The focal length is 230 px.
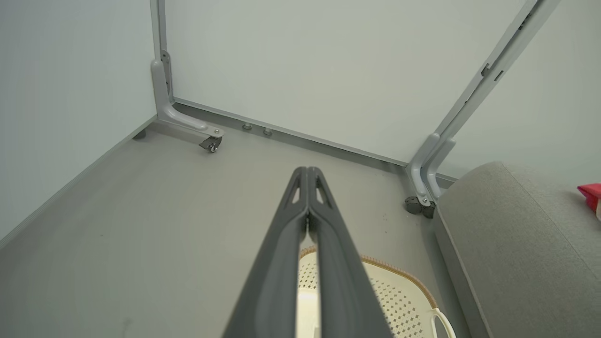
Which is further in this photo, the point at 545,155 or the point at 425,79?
the point at 545,155

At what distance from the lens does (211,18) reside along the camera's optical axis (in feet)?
2.161

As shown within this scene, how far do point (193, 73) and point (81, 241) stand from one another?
56.3 cm

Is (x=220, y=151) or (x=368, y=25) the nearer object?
(x=368, y=25)

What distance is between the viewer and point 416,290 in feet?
1.481

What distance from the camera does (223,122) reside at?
930 mm

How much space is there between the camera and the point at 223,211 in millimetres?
636

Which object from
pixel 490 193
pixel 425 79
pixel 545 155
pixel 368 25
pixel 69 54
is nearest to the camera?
pixel 69 54

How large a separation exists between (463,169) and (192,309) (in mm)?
1033

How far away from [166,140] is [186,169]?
15.4 centimetres

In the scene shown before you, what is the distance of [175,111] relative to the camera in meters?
0.729

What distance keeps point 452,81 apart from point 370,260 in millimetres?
623

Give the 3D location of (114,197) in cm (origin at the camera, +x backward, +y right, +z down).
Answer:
(-57.9, -48.0, 9.2)

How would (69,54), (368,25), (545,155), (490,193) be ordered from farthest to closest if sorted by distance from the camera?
(545,155)
(368,25)
(490,193)
(69,54)

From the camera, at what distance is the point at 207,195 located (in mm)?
659

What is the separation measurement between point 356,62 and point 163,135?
0.685 m

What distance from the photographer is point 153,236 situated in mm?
537

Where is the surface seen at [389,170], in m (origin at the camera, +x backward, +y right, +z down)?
(-0.991, 0.380, 0.034)

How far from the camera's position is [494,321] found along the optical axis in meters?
0.443

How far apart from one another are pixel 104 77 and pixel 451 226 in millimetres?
933

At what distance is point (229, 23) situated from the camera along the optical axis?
0.663 metres

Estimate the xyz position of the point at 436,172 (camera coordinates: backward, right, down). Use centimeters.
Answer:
(-94.7, 56.2, 4.1)

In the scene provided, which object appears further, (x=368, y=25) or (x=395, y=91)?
(x=395, y=91)
